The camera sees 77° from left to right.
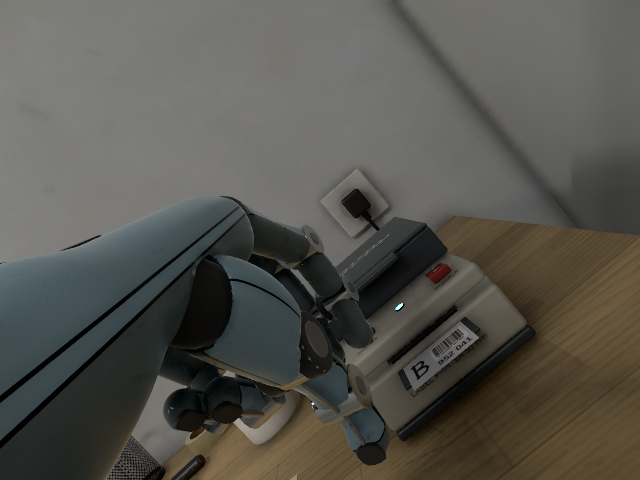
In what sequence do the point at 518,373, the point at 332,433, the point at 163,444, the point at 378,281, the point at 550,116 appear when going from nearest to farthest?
the point at 518,373 < the point at 378,281 < the point at 332,433 < the point at 550,116 < the point at 163,444

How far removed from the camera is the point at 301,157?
681 millimetres

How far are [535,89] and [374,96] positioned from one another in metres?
0.244

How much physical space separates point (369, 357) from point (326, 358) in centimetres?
15.3

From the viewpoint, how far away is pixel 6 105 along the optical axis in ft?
2.200

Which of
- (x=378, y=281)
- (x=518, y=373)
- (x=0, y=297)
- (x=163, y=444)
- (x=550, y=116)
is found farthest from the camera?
(x=163, y=444)

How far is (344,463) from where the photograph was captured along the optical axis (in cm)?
32.0

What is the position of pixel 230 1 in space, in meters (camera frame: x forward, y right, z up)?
(0.656, -0.145, 0.386)

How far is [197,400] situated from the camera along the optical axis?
0.145 metres

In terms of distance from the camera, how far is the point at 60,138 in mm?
676

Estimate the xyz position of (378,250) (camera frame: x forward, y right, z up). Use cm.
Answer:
(36.6, 5.3, -0.9)

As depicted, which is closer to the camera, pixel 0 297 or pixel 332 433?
pixel 0 297

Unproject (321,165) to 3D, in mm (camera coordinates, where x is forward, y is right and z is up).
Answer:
(682, 3, 125)

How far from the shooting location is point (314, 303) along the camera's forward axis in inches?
8.68

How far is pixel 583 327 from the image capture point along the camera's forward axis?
0.837 ft

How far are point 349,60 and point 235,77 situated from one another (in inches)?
7.47

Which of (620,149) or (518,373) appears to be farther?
(620,149)

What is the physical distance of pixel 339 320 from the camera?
20.8 centimetres

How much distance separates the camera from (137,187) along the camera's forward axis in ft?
2.246

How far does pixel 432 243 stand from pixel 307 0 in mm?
523

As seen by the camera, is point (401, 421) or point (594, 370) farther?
point (401, 421)

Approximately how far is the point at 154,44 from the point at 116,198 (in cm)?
26.1

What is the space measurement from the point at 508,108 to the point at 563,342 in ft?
1.485
